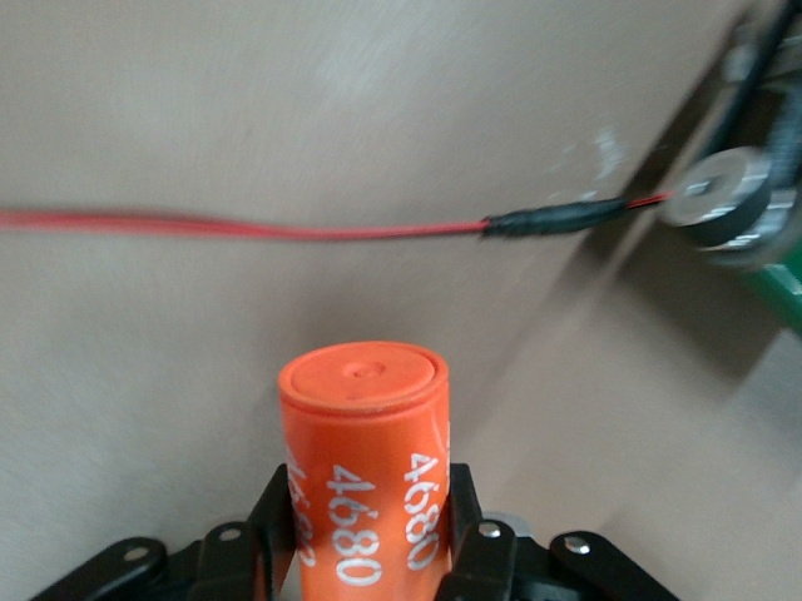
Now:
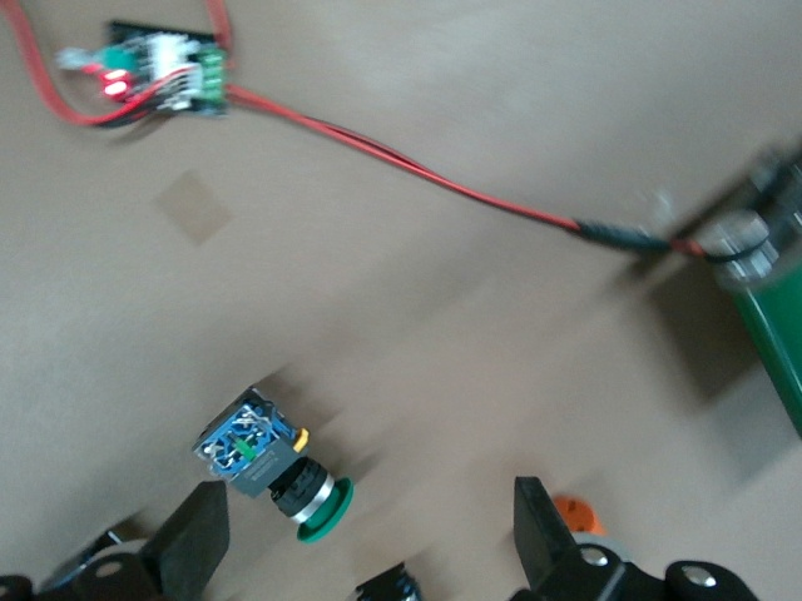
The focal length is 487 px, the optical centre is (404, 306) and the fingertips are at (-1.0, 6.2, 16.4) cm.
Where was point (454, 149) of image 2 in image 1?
[271, 182]
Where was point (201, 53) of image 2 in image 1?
out of view
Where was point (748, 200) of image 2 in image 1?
[731, 99]
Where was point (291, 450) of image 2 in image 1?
out of view
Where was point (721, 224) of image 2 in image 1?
[697, 171]
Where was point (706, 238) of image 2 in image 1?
[677, 199]
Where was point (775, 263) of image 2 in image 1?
[792, 209]
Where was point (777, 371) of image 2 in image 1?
out of view
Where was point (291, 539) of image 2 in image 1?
out of view
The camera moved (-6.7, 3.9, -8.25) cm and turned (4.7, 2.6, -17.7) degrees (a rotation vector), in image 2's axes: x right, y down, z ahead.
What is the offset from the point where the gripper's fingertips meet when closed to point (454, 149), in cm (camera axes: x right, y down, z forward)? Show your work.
In image 1: (271, 182)
Lens distortion: small
With the camera's turn undone = (271, 182) rotated by (-4.7, -2.6, 17.7) degrees = (288, 185)
Disparity in x = 288 − 454 = -166 px
Pixels from centre = 288 − 404 = -116 px
Depth = (focal length × move right − pixels from centre × move ahead) / disparity = (487 × (-6.7) − (-116) × (-8.25)) / (-166) = (-3262.9 − 957) / (-166) = -4219.9 / (-166) = 25.4 cm
Right of the camera = (x − centre x) × depth / focal length = (454 − 404) × 25.4 / 487 = 2.6 cm
Down from the camera = (y − centre y) × depth / focal length = (149 − 306) × 25.4 / 487 = -8.2 cm
From the fingertips = (right, down, depth) − fingertips = (2.6, -8.2, 25.4) − (-1.0, 6.2, 16.4) = (3.6, -14.4, 9.0) cm
Would the fingertips close on that exact spot? no
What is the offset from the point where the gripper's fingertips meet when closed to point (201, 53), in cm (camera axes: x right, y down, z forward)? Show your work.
In image 1: out of view, so can't triangulate
Estimated depth ≈ 21.7 cm
Right of the camera ≈ -9.2 cm
Down from the camera ≈ -11.4 cm
From the fingertips = (right, down, depth) − fingertips = (-9.2, -11.4, 21.7) − (-1.0, 6.2, 16.4) = (-8.2, -17.6, 5.3) cm
Would the fingertips close on that exact spot? no
